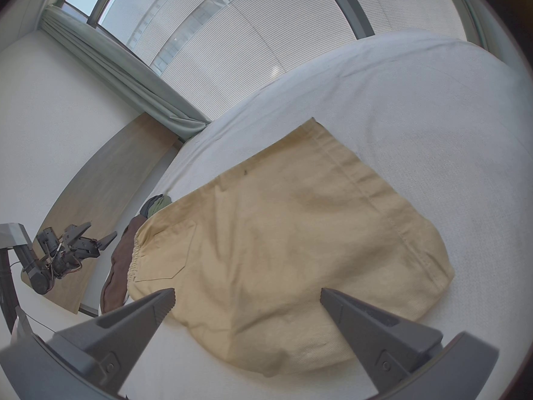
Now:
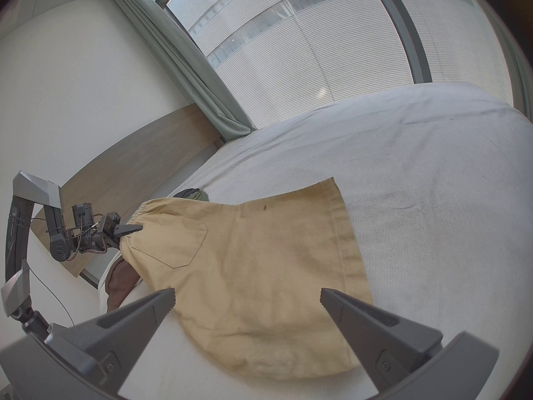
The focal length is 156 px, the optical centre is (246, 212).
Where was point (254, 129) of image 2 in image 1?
[209, 122]
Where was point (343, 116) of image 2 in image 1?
[286, 87]
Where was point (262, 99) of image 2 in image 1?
[210, 91]
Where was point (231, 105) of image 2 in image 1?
[181, 105]
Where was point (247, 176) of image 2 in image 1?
[201, 170]
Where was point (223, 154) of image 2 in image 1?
[183, 155]
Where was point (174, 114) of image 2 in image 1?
[127, 128]
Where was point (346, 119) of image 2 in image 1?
[288, 89]
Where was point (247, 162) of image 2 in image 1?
[202, 155]
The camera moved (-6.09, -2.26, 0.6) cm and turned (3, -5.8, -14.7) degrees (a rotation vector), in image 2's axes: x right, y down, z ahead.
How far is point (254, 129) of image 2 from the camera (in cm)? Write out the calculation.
Match in image 1: (209, 122)
Lens distortion: too large to triangulate
Depth by eye ≈ 119.0 cm
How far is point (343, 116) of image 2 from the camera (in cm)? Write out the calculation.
Match in image 1: (286, 87)
Lens distortion: too large to triangulate
Depth by eye ≈ 48.7 cm
